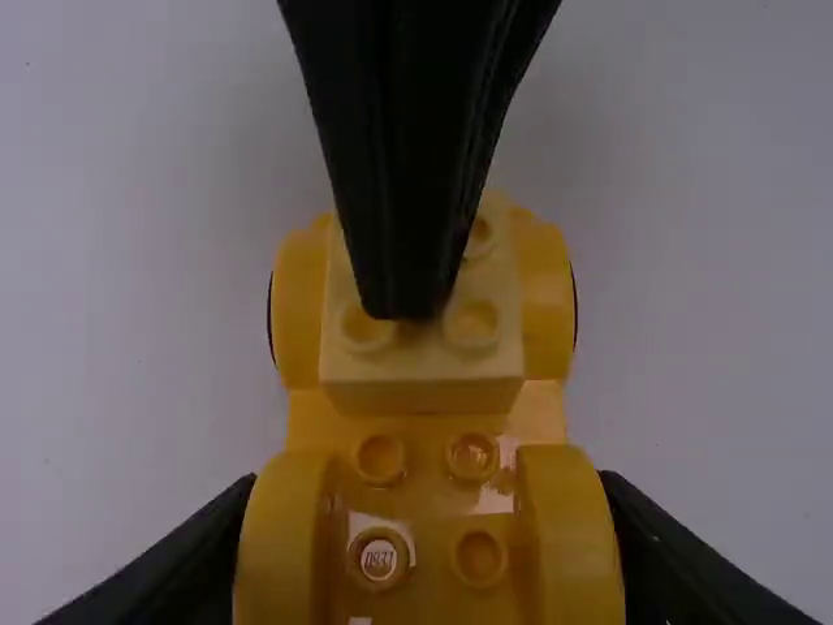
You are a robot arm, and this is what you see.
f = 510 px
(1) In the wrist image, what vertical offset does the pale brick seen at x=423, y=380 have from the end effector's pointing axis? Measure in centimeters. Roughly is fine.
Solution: Up: 3 centimeters.
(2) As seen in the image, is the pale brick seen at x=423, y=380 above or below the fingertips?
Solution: Above.
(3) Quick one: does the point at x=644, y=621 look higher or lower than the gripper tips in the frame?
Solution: Lower.
